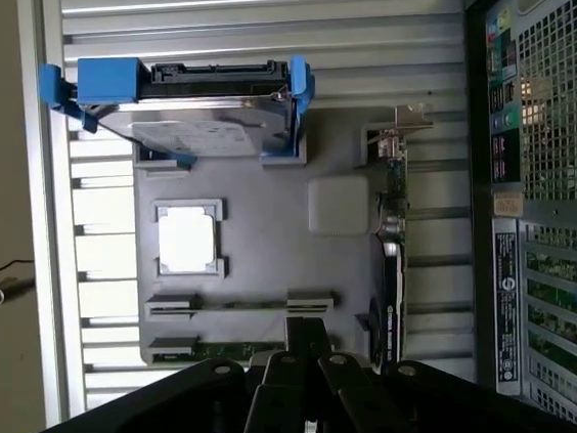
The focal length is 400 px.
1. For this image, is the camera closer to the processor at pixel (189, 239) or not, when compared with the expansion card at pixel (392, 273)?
no
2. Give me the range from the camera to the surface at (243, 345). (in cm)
Depth: 32.7cm.
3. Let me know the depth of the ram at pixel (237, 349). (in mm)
320mm, roughly.
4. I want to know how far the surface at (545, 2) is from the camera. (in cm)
24.6cm from the camera.
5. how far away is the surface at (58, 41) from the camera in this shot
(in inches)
About 12.9in from the camera.
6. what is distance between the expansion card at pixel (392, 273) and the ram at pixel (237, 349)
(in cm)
I'd say 14.2cm.
